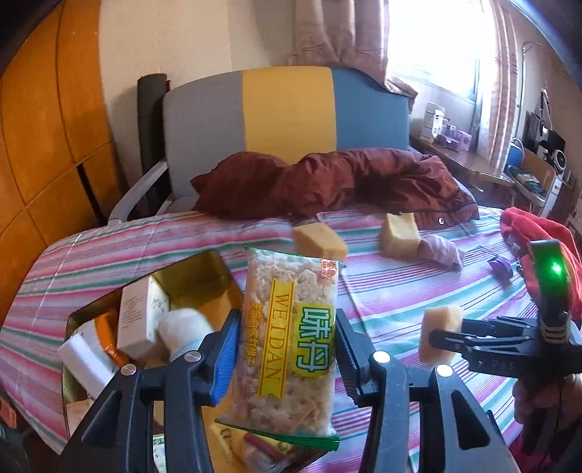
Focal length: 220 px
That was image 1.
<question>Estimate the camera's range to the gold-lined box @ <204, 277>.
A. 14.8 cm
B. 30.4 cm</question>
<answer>B</answer>
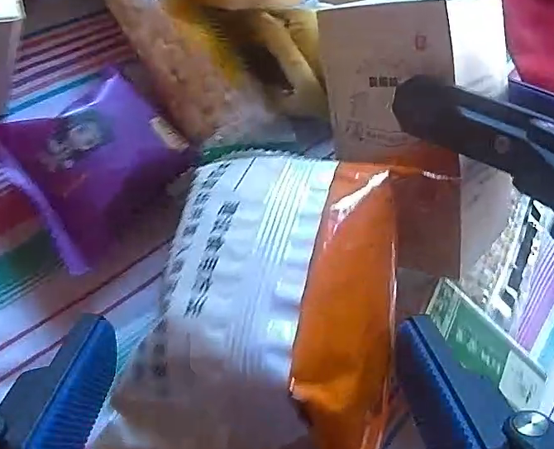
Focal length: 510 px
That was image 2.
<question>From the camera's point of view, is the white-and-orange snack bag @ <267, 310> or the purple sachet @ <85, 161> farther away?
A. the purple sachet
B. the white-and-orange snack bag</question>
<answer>A</answer>
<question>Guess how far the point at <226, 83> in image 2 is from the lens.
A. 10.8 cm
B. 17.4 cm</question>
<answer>B</answer>
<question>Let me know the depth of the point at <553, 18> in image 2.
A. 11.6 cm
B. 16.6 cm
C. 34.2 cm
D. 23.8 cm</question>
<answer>C</answer>
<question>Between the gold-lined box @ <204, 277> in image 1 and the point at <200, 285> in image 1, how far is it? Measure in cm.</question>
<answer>1.5 cm.</answer>
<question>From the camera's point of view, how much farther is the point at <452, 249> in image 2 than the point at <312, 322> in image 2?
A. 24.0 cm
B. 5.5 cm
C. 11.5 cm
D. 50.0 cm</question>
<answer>B</answer>
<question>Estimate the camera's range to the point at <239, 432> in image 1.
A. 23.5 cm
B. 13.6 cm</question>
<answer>B</answer>
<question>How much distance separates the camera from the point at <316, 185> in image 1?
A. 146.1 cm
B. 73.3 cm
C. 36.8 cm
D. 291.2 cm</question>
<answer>C</answer>
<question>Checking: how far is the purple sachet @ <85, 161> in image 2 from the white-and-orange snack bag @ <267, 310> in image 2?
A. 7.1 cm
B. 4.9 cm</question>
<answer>A</answer>
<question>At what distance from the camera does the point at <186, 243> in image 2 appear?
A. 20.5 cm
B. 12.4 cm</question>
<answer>B</answer>
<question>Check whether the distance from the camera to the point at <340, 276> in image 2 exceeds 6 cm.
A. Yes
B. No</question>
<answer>A</answer>
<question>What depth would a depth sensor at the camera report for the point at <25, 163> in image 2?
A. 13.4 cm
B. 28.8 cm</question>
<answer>A</answer>
